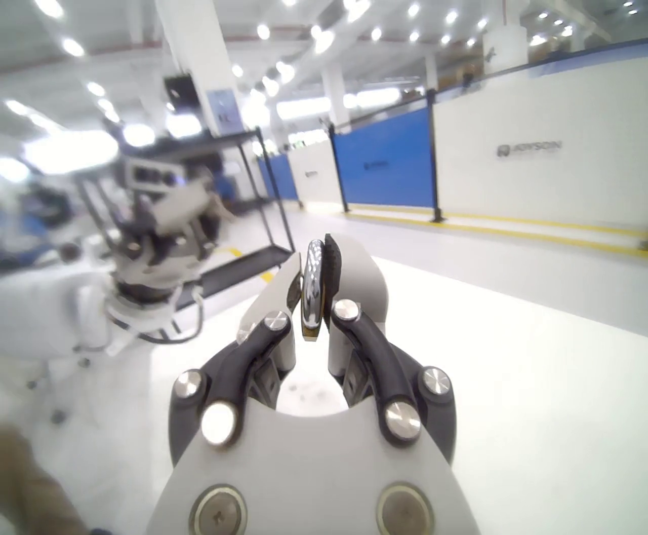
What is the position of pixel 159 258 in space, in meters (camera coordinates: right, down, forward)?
(-0.149, 0.000, 0.228)

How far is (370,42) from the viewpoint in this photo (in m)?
4.453

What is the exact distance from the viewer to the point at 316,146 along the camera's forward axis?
3881 mm

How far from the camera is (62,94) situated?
3.626 meters

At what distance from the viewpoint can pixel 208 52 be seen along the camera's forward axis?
2366 millimetres

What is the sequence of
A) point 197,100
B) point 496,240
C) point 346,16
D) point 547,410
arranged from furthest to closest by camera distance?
point 346,16
point 197,100
point 496,240
point 547,410

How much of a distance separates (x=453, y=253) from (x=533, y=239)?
1.756ft

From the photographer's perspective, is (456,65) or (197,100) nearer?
(197,100)

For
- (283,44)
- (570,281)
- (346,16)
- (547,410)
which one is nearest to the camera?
(547,410)

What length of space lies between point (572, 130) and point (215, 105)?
3076 mm

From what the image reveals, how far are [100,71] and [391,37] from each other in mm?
5124

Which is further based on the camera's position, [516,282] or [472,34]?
[472,34]

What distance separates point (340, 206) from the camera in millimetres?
4104

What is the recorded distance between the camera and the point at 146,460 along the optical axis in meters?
0.322

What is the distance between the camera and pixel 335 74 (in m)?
4.843

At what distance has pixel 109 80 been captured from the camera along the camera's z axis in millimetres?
3751

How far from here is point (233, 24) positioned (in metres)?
3.580

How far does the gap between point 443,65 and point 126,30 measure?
5.698 m

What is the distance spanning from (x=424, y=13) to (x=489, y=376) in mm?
6002

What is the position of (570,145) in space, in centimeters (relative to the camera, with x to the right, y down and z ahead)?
(162.0, -72.5, 141.8)

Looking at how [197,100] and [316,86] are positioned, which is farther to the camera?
[316,86]

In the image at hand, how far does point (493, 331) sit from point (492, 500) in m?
0.229

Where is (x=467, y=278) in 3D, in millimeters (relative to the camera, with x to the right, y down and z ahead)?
(955, 130, 1521)
